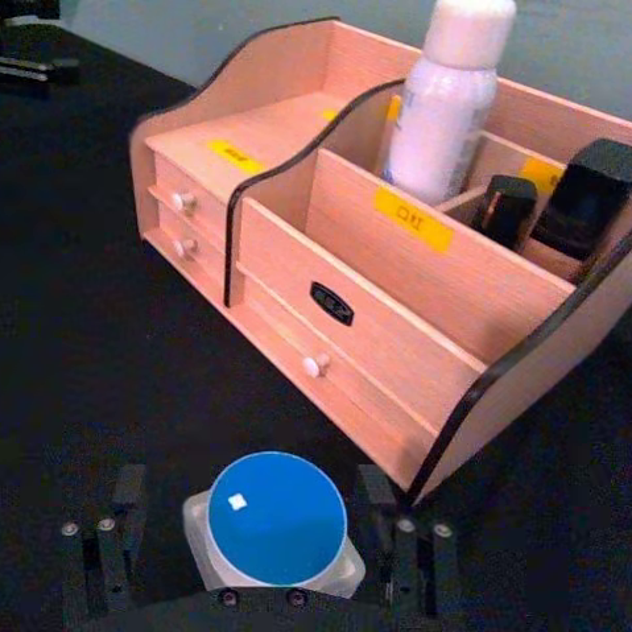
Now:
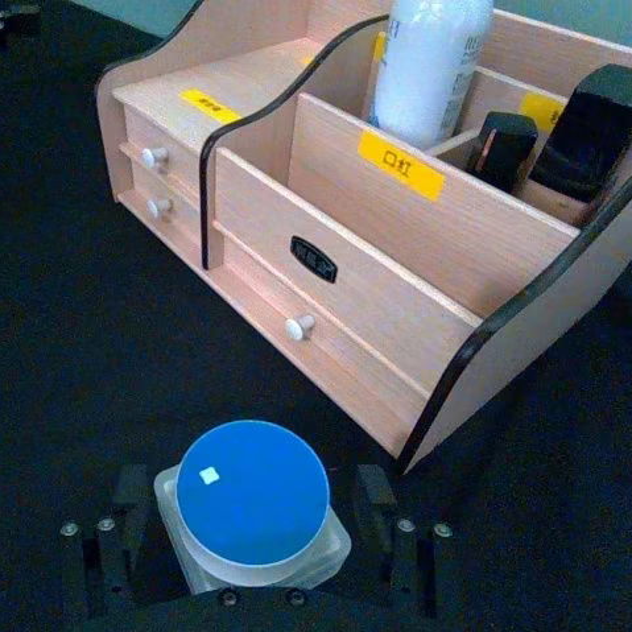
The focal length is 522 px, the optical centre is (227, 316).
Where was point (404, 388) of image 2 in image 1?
[414, 426]
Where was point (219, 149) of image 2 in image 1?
[245, 199]
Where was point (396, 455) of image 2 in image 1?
[406, 489]
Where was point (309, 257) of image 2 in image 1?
[327, 302]
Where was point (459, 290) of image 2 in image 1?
[467, 337]
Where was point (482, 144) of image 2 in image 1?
[487, 203]
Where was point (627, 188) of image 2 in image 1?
[619, 248]
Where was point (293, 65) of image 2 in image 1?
[312, 119]
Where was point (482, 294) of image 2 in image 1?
[487, 342]
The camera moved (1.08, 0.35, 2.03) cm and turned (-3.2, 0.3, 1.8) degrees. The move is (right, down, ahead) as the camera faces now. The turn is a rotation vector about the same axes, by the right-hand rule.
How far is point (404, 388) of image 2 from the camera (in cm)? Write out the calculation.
In image 1: (414, 426)
Lens distortion: small
Corrected for the turn = (414, 426) rotated by (3.2, -0.3, -1.8) degrees = (412, 390)
Shift in x = 412 - 404 = 8 px, too small to triangulate
Estimated depth ≈ 23.8 cm
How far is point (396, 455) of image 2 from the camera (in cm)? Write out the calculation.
In image 1: (406, 489)
Lens distortion: small
Corrected for the turn = (406, 489) rotated by (3.2, -0.3, -1.8) degrees = (405, 451)
Shift in x = 405 - 396 = 9 px, too small to triangulate
Estimated depth ≈ 24.8 cm
